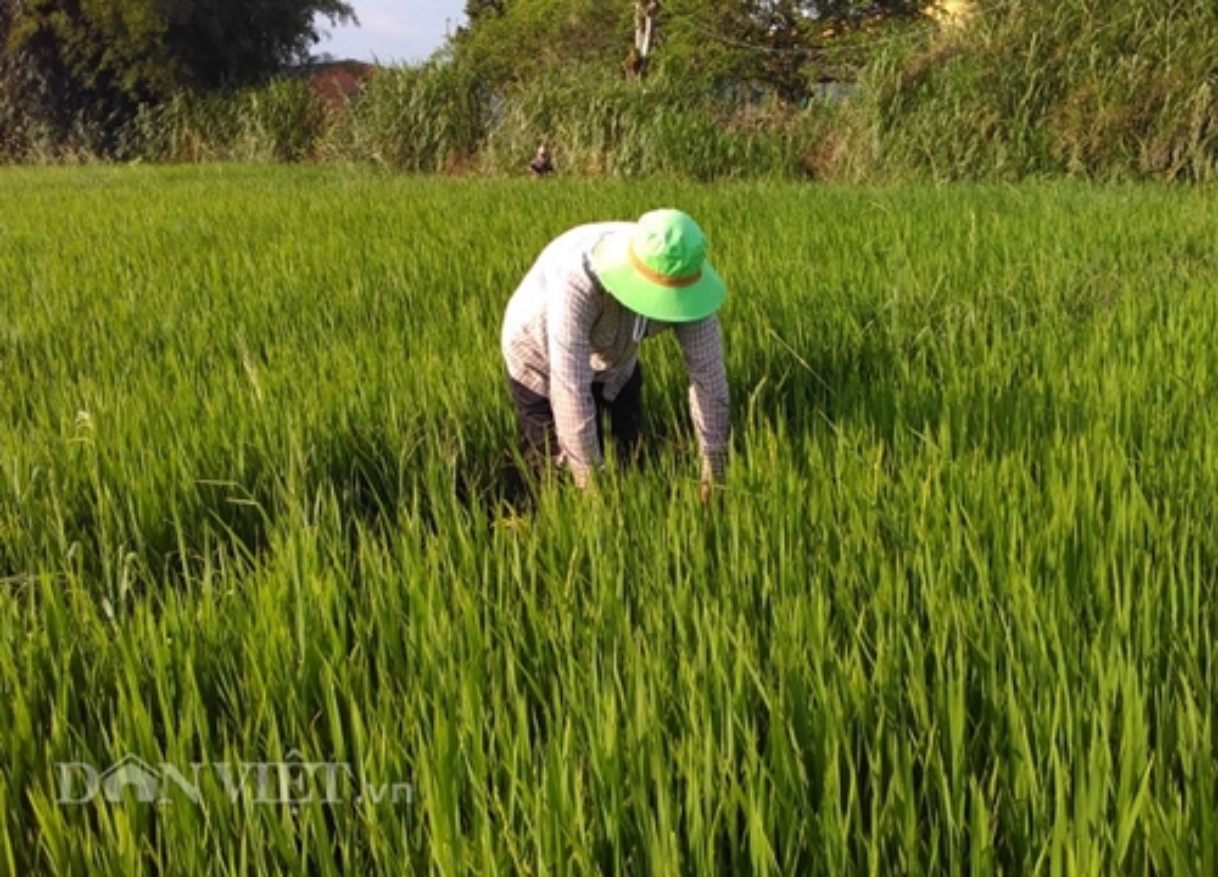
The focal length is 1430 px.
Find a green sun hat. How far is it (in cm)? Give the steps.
Location: (661, 269)
Edge pixels: (600, 242), (724, 298)
Size in pixels = √((724 − 600)² + (298 − 242)²) = 136 px
Physical size ≈ 34.0 cm
Depth = focal length × physical size / size in pixels = 1430 × 34.0 / 136 = 357.5 cm
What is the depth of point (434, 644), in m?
2.771
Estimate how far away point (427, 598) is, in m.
2.926
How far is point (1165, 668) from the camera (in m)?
2.753
